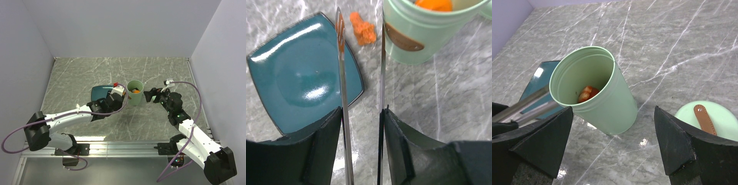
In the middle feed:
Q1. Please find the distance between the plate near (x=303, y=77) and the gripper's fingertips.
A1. approx. 17.5 centimetres

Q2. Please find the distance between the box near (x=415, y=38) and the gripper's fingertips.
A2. approx. 10.0 centimetres

